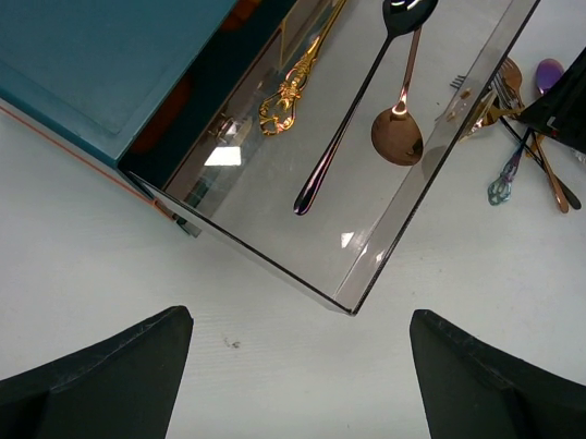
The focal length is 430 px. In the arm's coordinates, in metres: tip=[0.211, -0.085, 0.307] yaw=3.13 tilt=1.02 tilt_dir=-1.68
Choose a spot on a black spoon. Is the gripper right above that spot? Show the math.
Black spoon: pixel (403, 22)
Spot straight below the gripper: (269, 320)
Gap right in the image ≈ 0.088 m
Gap up in the image ≈ 0.215 m
Image right, in the arm's axes = (cos(yaw), sin(yaw)) = (cos(3.13), sin(3.13)) = (-1.000, 0.012)
Image up, in the arm's axes = (-sin(yaw), cos(yaw)) = (-0.012, -1.000)
Move = gap right * image right + gap up * image up = 0.088 * (-1.000, 0.012) + 0.215 * (-0.012, -1.000) = (-0.091, -0.214) m
Target = tip + move = (0.211, -0.085) + (-0.091, -0.214) = (0.120, -0.299) m
Distance to move = sqrt((-0.091)^2 + (-0.214)^2) = 0.233 m
Lined up (within 0.02 m)? 0.233 >= 0.02, so no
